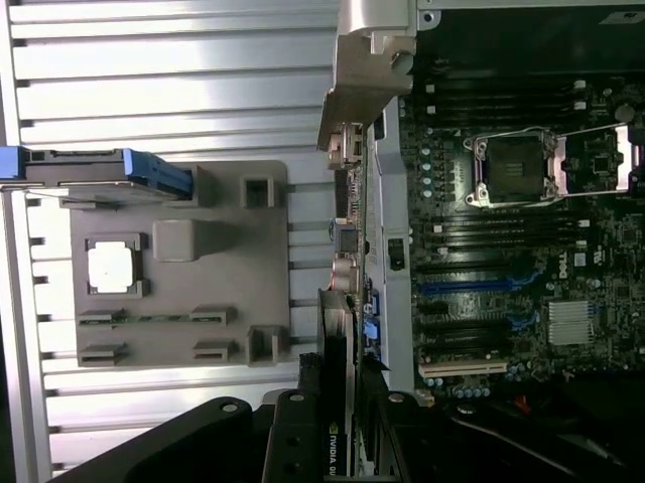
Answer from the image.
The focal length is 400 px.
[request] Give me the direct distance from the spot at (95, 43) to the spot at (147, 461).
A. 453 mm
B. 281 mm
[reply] A.
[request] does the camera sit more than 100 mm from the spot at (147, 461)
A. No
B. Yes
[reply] A.
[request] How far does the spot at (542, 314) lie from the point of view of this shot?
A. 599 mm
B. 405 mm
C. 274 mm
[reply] B.
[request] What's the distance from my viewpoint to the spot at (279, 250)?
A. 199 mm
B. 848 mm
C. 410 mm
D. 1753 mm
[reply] C.
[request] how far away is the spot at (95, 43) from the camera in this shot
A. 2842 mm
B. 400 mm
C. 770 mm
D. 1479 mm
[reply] B.
